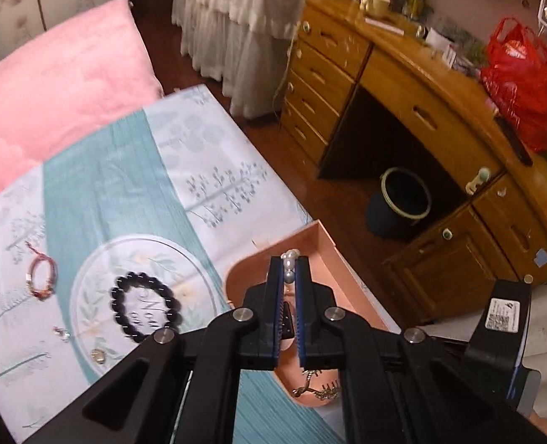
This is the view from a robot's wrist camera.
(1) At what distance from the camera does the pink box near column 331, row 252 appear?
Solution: 11.5 inches
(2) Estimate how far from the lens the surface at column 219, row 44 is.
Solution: 44.3 inches
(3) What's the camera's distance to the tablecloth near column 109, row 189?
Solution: 12.8 inches
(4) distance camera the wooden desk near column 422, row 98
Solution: 21.0 inches
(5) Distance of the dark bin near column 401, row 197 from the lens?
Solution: 40.4 inches
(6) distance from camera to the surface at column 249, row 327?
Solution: 3.0 inches
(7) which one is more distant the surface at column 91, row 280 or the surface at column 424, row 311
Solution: the surface at column 424, row 311
